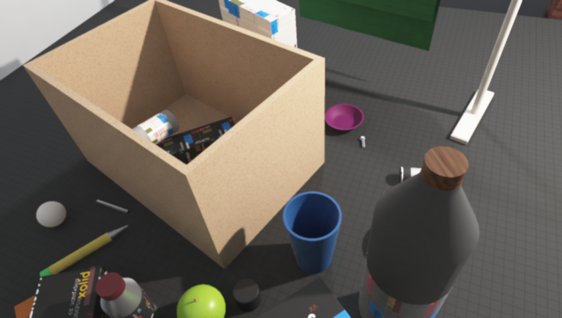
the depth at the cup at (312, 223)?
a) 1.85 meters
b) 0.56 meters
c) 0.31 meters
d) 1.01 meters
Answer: b) 0.56 meters
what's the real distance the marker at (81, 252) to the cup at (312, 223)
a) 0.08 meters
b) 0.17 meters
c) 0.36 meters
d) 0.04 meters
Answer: c) 0.36 meters
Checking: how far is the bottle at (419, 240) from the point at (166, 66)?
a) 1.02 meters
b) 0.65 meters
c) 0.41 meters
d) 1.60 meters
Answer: b) 0.65 meters
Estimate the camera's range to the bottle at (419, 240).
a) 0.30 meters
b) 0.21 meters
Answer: a) 0.30 meters
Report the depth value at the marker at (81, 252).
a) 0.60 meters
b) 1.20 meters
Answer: a) 0.60 meters
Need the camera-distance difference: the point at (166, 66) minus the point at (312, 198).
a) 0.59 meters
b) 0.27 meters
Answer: b) 0.27 meters
